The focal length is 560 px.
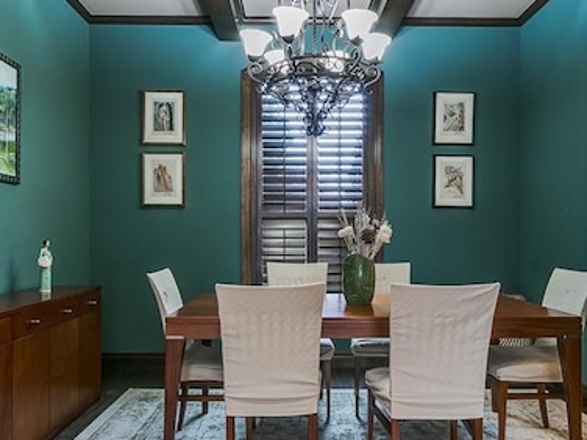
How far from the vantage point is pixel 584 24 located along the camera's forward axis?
395cm

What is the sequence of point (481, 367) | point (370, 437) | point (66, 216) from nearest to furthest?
point (481, 367) < point (370, 437) < point (66, 216)

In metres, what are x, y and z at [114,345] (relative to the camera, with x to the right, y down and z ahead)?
(-1.60, 1.13, 5.05)

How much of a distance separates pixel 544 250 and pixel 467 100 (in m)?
1.53

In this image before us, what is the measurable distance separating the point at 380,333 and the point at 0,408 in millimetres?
1809

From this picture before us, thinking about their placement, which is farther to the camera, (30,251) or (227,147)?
(227,147)

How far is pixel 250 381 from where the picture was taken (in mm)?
2463

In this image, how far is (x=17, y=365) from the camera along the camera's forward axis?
9.21 ft

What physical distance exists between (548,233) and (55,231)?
3.93 m

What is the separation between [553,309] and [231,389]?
70.5 inches

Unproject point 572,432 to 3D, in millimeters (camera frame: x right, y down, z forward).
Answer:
(1336, 1021, 2617)

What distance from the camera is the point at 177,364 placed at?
2655mm

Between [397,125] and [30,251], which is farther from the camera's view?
[397,125]

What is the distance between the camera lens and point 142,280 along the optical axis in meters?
5.07

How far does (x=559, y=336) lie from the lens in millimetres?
2609

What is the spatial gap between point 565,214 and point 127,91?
153 inches

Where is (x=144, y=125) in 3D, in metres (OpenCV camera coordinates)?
(-1.34, -0.85, 5.10)

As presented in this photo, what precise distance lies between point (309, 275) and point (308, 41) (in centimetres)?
233

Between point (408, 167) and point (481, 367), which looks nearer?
point (481, 367)

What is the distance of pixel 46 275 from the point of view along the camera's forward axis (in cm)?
361

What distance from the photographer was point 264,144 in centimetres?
512

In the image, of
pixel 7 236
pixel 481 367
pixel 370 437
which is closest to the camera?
pixel 481 367

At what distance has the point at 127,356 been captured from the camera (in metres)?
5.03
